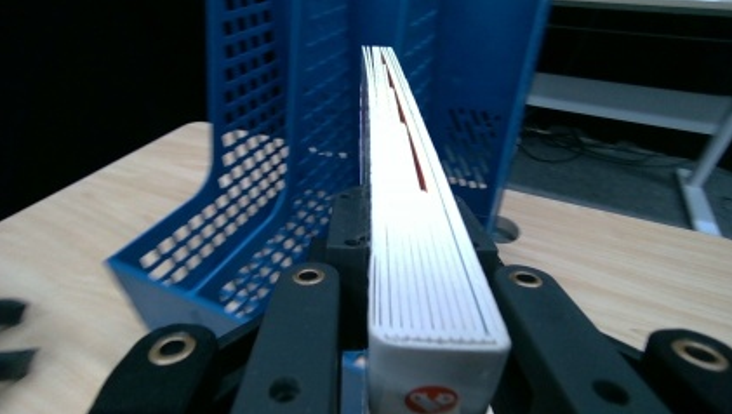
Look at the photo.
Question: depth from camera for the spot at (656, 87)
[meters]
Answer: Around 1.697 meters.

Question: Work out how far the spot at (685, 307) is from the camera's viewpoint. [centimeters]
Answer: Around 34.0 centimeters.

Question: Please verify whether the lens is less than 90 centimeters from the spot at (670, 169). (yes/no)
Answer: No.

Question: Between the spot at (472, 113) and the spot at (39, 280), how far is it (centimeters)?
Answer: Around 46.4 centimeters.

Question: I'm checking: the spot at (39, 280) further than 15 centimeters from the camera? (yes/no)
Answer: Yes.

